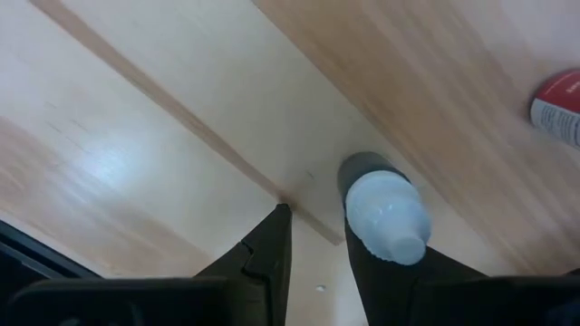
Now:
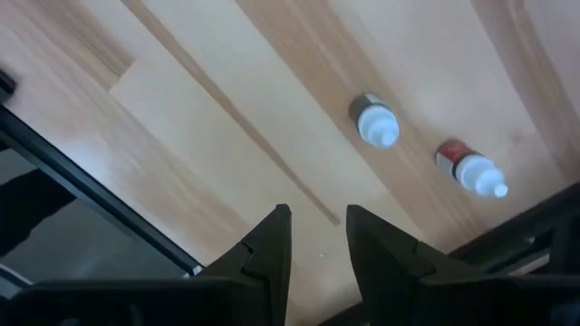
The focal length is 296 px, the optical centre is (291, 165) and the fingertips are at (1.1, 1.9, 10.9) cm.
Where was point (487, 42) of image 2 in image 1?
out of view
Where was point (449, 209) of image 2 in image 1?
[547, 206]
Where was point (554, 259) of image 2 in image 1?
out of view
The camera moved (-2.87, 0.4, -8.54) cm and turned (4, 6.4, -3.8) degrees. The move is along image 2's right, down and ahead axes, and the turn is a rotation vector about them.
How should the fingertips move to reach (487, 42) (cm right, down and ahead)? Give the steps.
Same point in image 1: out of view, so can't triangulate
Depth by eye ≈ 15.1 cm
Right of the camera ≈ 10.1 cm
Down from the camera ≈ -6.4 cm
Offset = (right, down, depth) - fingertips = (10.1, -6.4, 15.1) - (1.1, 1.9, 10.9) = (9.0, -8.3, 4.2) cm
Would closing now pinch that exact spot? no
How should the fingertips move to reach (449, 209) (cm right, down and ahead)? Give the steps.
Same point in image 1: (547, 206)
Lens distortion: small
With the camera's turn undone = (547, 206) rotated by (-4, -6.4, 3.8) degrees = (493, 238)
Disparity in x = 493 - 449 = 44 px
Pixels from centre = 493 - 291 = 202 px
Depth = (focal length · move right - pixels from centre · move ahead) / disparity = (296 · (-2.87) - 202 · (-8.54)) / 44 = (-849.52 - (-1725.08)) / 44 = 875.56 / 44 = 19.9 cm
Right of the camera = (x - centre x) · depth / focal length = (449 - 291) · 19.9 / 296 = 10.6 cm
Down from the camera = (y - centre y) · depth / focal length = (209 - 165) · 19.9 / 296 = 3.0 cm
Offset = (right, down, depth) - fingertips = (10.6, 3.0, 19.9) - (1.1, 1.9, 10.9) = (9.5, 1.1, 9.0) cm
Would closing now pinch that exact spot? no
